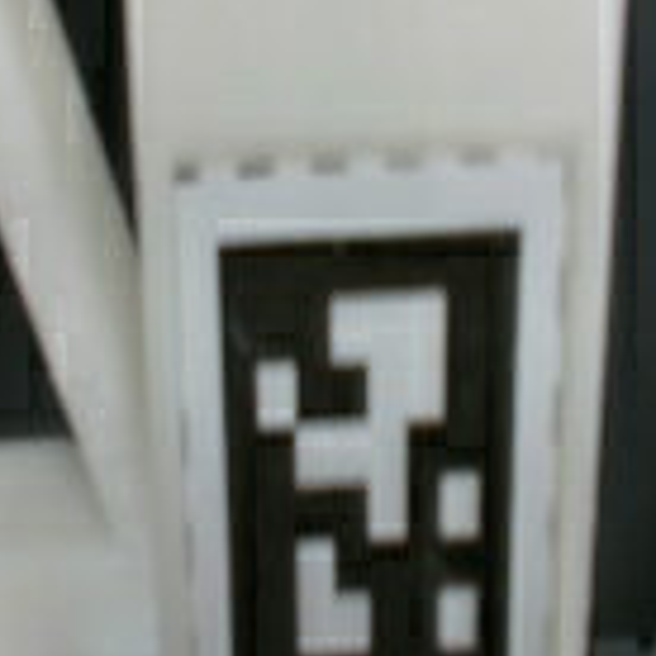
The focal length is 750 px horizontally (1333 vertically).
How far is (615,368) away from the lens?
0.554ft

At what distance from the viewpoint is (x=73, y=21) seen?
0.15 metres

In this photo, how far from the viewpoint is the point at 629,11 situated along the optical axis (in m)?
0.16

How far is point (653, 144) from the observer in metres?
0.16

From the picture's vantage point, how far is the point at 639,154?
0.16m

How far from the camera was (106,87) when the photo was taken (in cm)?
15.2

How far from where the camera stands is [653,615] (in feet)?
0.58

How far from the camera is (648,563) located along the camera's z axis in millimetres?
176

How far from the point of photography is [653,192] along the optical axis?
0.17 metres
